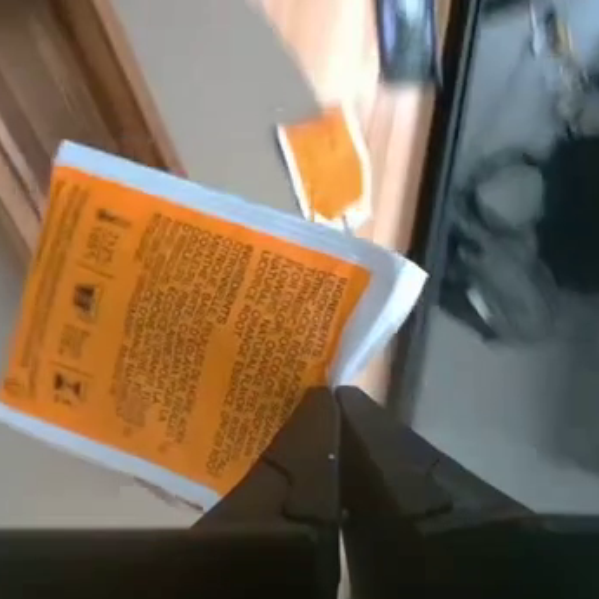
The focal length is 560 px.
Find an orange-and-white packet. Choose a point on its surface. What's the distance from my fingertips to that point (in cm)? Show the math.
Where the fingertips would meet: at (337, 412), depth ≈ 10.9 cm
Orange-and-white packet: at (207, 304), depth ≈ 10.9 cm
Ahead = object depth - fingertip depth = 10.9 - 10.9 = 0.0 cm
Right of the fingertips ≈ -2.5 cm
Down from the fingertips ≈ -2.1 cm
Straight-line distance = √(ahead² + right² + down²) = √(0.0² + (-2.5)² + (-2.1)²) = 3.3 cm
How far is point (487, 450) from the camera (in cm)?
215.5
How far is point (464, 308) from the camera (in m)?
1.268
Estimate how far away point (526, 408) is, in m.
2.319
